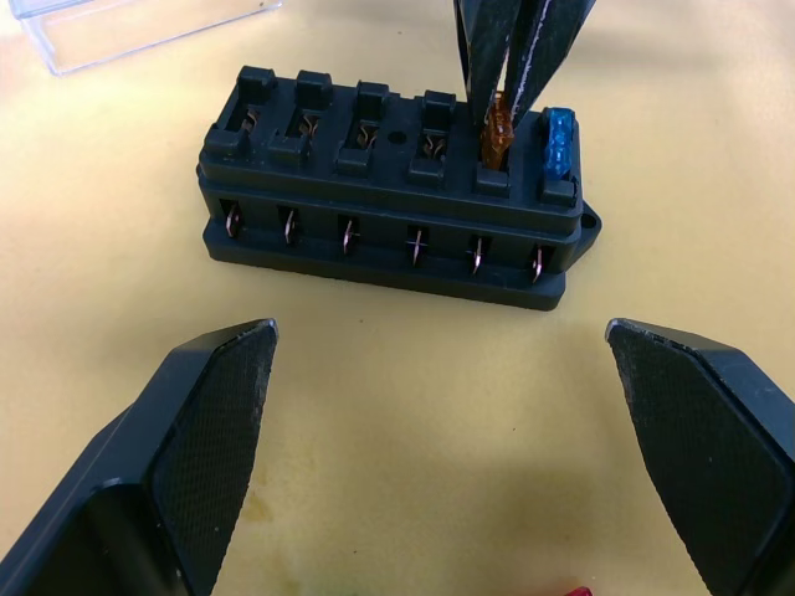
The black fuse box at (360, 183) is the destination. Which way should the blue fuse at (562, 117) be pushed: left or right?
left

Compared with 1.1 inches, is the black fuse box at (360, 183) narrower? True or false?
false

